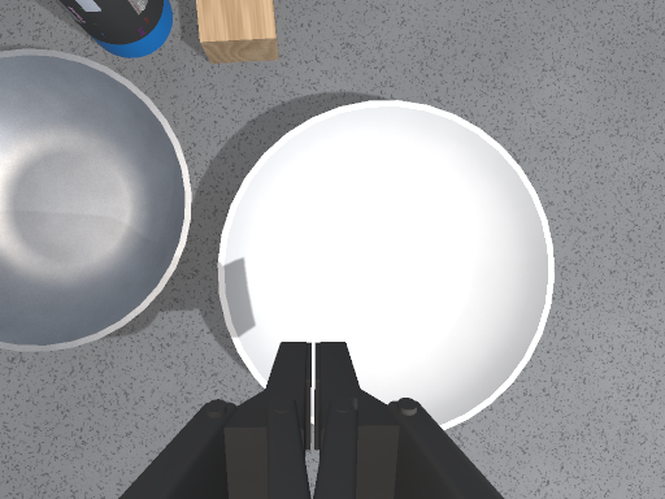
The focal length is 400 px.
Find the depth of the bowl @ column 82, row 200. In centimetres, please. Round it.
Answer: 22cm
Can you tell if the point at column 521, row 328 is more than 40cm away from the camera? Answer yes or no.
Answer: no
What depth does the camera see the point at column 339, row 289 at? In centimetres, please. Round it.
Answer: 23cm
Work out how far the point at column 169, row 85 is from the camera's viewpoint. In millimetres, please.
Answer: 225mm
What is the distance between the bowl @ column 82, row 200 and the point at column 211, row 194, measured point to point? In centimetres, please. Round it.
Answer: 7cm
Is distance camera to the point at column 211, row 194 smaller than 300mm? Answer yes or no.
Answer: yes
